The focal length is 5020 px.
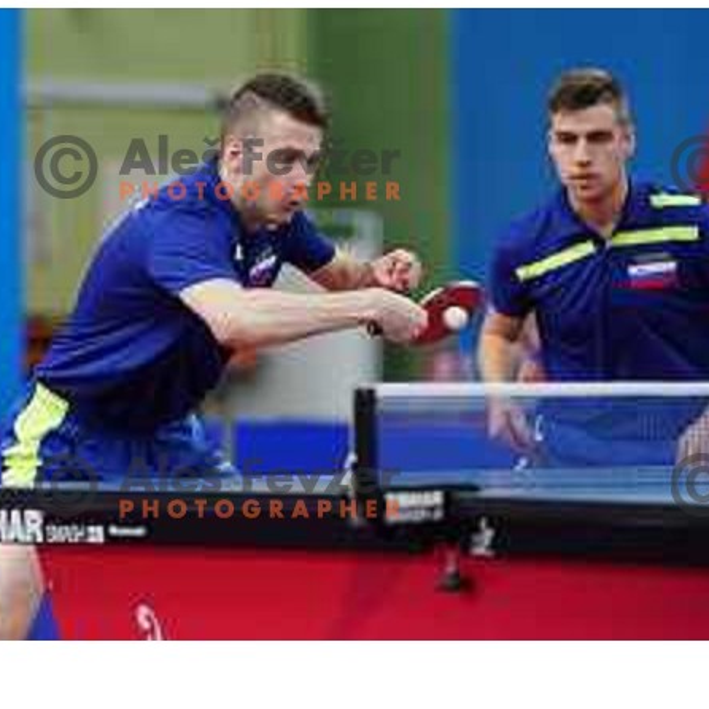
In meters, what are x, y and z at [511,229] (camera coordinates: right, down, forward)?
(0.39, -0.31, 12.35)

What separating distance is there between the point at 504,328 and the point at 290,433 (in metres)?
1.10

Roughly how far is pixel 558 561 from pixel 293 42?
278 inches

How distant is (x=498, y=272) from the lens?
12.2m

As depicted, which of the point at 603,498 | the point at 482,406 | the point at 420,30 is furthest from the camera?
the point at 420,30

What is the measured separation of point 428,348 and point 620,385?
11.9ft

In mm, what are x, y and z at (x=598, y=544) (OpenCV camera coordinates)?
(430, 335, 8852)

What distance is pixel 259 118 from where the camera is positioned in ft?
36.6

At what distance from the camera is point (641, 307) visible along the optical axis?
38.4ft

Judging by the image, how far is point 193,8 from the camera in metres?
17.6

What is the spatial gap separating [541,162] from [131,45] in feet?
14.5

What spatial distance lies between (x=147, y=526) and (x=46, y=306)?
7.58m

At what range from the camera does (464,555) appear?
9.10 m

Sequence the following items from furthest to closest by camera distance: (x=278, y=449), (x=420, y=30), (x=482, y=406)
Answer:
1. (x=420, y=30)
2. (x=278, y=449)
3. (x=482, y=406)

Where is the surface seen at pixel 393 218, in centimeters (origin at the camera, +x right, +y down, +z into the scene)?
(11, -37, 1380)

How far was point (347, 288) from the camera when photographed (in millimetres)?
11515

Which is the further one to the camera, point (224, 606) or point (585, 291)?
point (585, 291)

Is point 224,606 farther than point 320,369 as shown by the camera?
No

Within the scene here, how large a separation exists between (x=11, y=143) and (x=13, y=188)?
14 cm

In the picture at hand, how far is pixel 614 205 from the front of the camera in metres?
11.8

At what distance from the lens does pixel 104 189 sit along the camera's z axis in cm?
1752

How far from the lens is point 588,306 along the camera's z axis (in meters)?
11.8

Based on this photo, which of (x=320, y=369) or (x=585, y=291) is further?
(x=320, y=369)
